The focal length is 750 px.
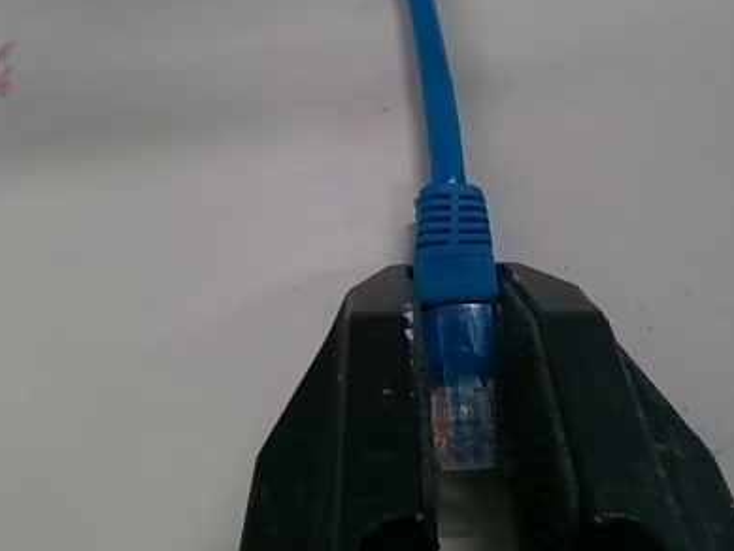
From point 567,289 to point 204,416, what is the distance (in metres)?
0.049

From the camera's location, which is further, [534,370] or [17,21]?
[17,21]

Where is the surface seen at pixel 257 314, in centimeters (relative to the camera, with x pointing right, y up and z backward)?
(-1.5, -0.5, -10.4)

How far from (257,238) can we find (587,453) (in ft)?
0.198

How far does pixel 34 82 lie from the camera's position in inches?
4.99

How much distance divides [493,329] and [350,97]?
5.0cm

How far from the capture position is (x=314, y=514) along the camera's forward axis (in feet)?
0.205

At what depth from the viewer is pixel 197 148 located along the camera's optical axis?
4.60 inches

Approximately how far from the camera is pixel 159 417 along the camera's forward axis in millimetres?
98

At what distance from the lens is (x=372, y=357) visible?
0.239 feet

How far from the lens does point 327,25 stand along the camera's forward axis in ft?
0.405

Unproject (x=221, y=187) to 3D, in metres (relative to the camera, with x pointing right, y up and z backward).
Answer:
(-0.022, 0.013, -0.113)

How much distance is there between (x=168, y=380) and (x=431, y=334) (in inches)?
1.46

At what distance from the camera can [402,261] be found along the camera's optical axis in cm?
10.7

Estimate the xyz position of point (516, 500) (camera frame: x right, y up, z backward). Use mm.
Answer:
(16, -24, -80)

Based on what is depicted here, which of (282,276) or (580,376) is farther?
(282,276)

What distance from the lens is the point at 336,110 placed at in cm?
11.7

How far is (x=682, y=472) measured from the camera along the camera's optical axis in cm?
6.5

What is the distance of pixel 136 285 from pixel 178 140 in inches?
1.00

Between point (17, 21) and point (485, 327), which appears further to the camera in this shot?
point (17, 21)

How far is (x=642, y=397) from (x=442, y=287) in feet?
0.089
